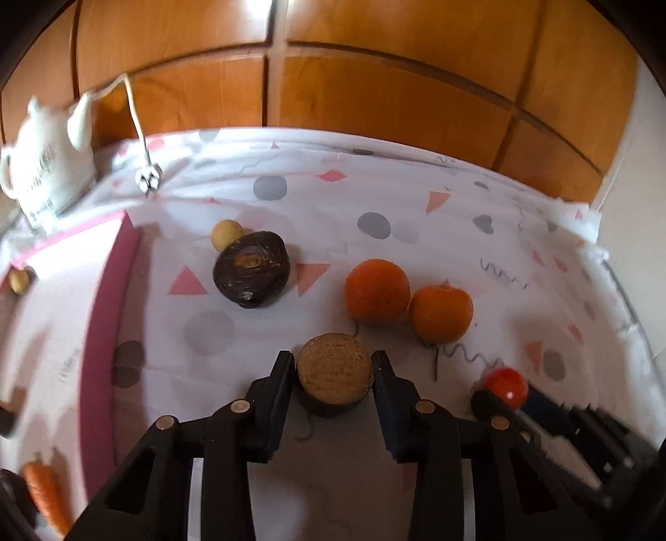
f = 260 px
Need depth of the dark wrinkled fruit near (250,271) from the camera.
5.5 inches
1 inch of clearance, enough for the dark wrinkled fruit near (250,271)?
no
